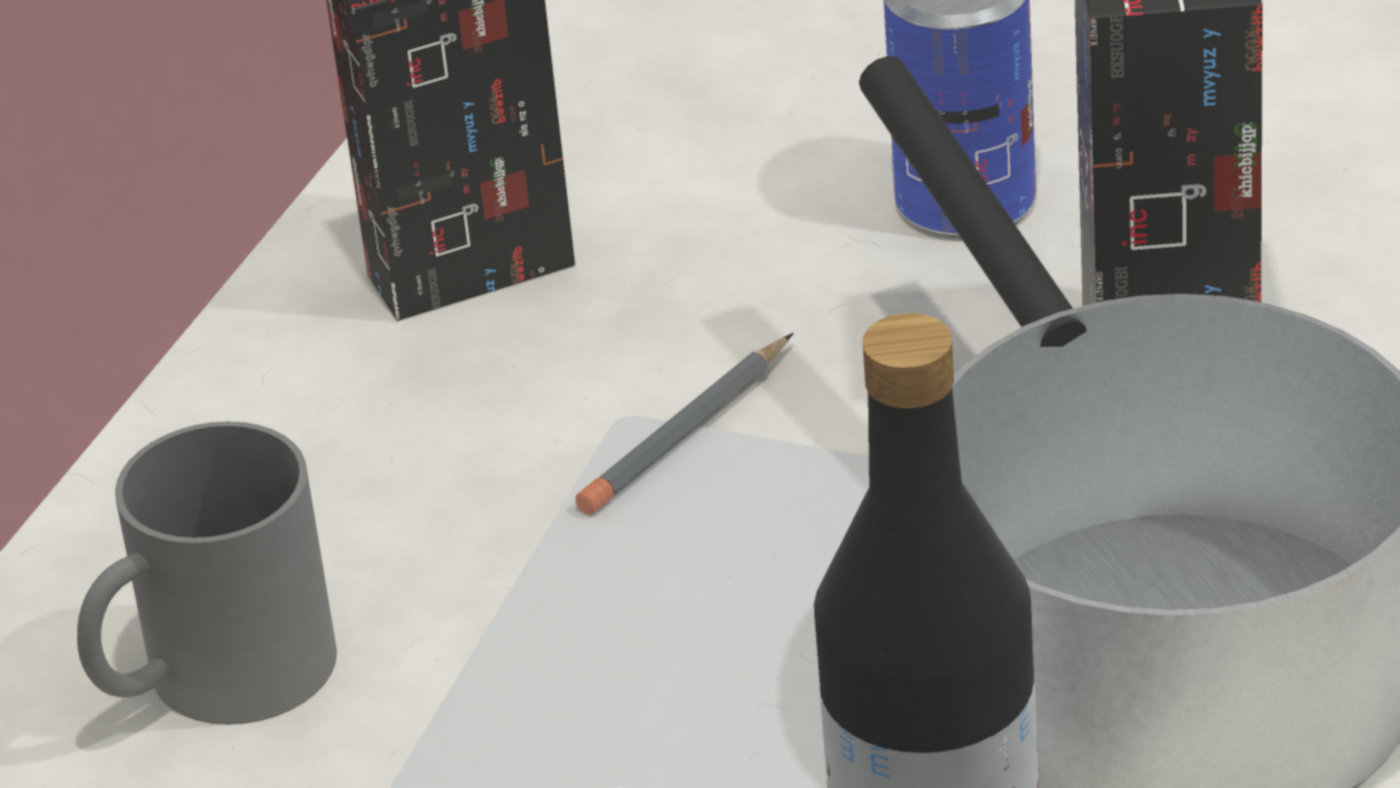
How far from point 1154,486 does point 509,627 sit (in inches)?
10.88

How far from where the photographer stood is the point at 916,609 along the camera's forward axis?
1.48 m

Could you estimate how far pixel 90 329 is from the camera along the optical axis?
10.688ft

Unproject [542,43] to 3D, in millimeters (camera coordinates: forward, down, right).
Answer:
(1933, -156, -70)

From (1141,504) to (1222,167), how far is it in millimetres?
145

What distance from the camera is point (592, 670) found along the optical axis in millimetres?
1780

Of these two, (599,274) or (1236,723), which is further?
(599,274)

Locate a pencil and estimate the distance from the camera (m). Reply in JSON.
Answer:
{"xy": [677, 428], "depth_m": 1.889}

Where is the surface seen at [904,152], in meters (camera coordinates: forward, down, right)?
(1.839, -0.102, 0.087)

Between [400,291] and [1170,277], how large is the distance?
0.36 meters

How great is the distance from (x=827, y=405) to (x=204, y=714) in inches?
12.59

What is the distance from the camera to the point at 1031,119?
6.523ft

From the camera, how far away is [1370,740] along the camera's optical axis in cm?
168.4

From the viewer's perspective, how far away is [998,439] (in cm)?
176.8

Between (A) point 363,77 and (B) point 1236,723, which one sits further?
(A) point 363,77

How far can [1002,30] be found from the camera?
193.8 cm

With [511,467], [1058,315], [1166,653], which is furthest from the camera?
[511,467]

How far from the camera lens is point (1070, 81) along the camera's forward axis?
210.0 cm

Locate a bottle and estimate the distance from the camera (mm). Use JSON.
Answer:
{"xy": [922, 598], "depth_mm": 1475}
